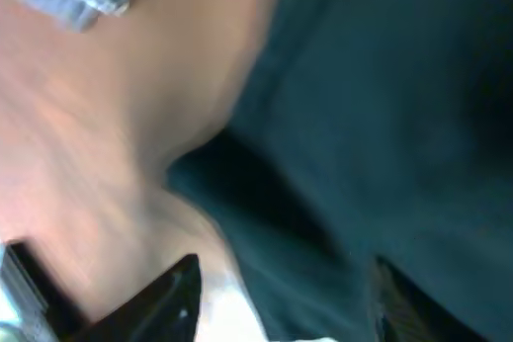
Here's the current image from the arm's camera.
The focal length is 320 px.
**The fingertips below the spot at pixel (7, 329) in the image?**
no

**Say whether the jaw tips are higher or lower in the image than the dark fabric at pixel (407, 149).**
lower

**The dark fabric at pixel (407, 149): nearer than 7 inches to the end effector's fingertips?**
yes

